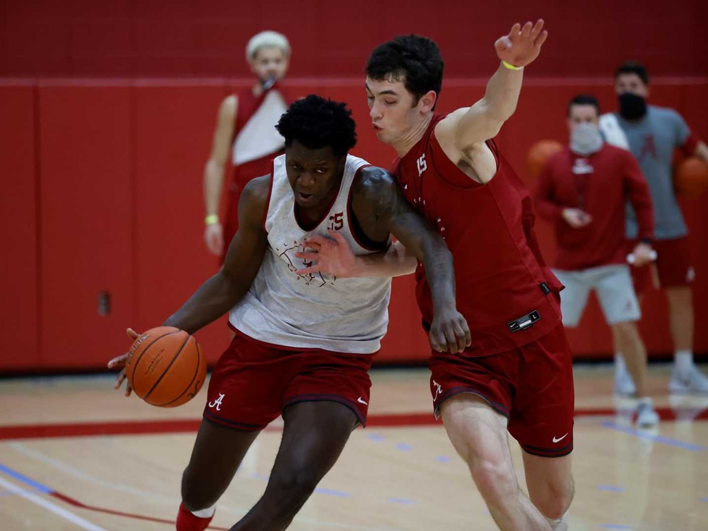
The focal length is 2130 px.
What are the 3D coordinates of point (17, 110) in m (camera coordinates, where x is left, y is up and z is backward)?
(2.73, 1.26, -17.31)

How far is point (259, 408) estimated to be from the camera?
7785mm

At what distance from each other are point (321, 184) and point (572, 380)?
48.2 inches

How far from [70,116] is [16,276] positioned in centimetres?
138

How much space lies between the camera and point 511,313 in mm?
7532

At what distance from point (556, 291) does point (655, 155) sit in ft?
29.3

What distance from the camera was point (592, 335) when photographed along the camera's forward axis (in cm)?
1875

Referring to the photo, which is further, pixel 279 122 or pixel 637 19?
pixel 637 19

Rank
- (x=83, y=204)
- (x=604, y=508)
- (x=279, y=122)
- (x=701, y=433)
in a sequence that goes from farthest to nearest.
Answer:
(x=83, y=204) → (x=701, y=433) → (x=604, y=508) → (x=279, y=122)

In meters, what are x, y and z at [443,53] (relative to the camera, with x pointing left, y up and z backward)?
(-0.81, 1.92, -19.36)

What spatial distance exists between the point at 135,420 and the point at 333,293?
23.4ft

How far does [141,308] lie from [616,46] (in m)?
5.26

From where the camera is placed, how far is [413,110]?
7575 millimetres

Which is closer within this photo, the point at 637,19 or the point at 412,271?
the point at 412,271

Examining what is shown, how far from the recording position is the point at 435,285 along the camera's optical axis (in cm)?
697

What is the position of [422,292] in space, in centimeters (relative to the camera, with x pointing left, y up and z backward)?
(-25, -10, -768)

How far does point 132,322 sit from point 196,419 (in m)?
3.23

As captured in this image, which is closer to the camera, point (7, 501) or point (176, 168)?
point (7, 501)

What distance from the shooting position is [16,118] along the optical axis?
17324 mm

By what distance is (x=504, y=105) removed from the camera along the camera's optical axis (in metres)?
6.94

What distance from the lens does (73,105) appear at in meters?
17.5

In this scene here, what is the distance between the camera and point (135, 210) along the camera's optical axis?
1776 cm

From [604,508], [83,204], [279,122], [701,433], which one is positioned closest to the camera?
[279,122]
